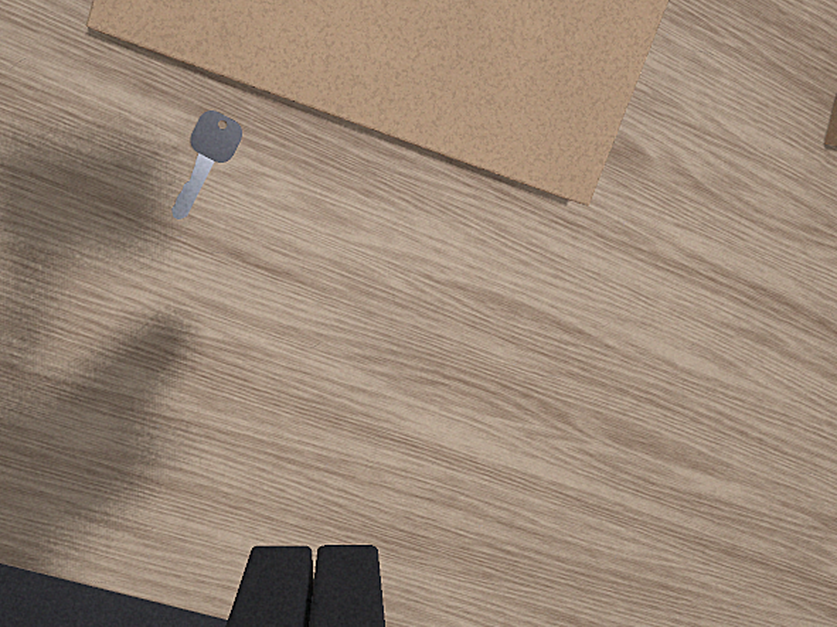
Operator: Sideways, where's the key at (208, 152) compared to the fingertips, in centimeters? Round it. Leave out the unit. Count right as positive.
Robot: -7
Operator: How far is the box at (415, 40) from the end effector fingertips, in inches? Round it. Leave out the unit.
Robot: 11
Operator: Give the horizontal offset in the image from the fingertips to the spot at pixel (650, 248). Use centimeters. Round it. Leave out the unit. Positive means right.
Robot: 14
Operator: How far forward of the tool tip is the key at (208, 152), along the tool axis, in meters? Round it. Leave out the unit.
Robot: 0.27
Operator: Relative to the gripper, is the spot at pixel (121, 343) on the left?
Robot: Yes.
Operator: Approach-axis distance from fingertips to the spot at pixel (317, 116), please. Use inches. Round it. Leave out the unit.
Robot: 11
